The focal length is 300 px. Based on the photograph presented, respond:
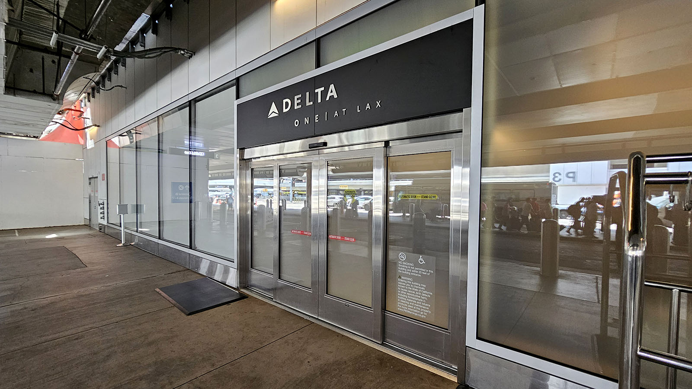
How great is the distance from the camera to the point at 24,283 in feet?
19.4

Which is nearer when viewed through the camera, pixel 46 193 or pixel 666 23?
pixel 666 23

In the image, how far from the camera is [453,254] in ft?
9.60

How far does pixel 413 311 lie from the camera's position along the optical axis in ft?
10.9

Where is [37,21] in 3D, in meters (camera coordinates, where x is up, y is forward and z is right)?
(3.71, 6.35, -6.61)

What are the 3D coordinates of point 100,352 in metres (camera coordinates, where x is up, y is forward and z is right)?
(-1.81, 3.38, -2.80)

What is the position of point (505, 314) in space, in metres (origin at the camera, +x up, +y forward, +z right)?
(-1.08, 2.66, 1.44)

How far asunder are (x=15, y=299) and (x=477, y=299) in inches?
283

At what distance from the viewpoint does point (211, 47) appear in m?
6.10

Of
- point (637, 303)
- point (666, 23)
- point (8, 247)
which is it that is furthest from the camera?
point (8, 247)

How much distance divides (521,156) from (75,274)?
8.74 metres

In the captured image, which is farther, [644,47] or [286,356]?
[286,356]

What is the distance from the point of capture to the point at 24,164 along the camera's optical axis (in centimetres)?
1455

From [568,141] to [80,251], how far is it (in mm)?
12239

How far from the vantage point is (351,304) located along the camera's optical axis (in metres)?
3.85

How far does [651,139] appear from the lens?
6.77ft

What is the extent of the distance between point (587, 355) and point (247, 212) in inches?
199

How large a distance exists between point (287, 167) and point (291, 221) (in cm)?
87

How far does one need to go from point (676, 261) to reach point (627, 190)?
121 centimetres

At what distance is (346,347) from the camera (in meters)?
3.49

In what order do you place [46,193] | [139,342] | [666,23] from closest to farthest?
[666,23] < [139,342] < [46,193]

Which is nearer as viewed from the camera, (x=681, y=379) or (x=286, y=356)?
(x=681, y=379)

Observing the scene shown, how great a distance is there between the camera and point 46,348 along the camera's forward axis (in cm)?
347
